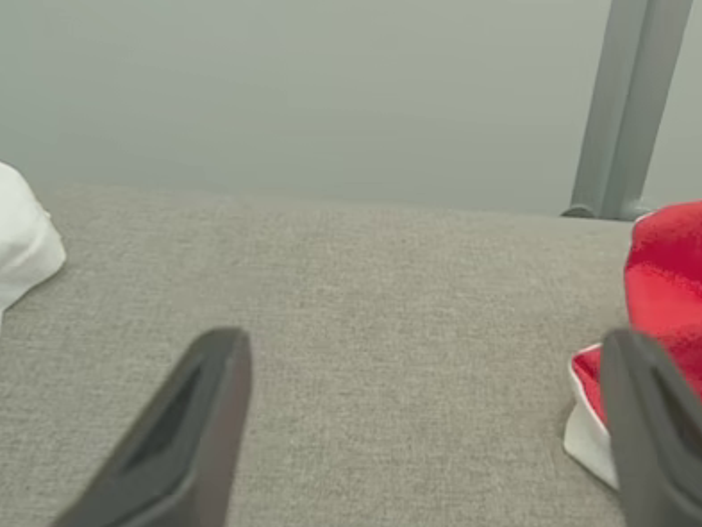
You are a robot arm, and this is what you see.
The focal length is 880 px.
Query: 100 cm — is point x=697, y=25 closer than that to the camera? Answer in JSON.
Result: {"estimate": true}
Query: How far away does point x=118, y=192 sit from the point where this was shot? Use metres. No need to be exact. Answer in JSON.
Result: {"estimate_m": 0.47}
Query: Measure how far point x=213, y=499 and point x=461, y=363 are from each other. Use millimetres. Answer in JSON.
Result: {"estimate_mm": 250}
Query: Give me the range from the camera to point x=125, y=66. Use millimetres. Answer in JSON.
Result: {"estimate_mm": 754}
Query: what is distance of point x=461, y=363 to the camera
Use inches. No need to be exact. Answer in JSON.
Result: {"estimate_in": 13}
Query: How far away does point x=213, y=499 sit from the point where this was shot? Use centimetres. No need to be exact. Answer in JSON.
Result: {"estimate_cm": 9}
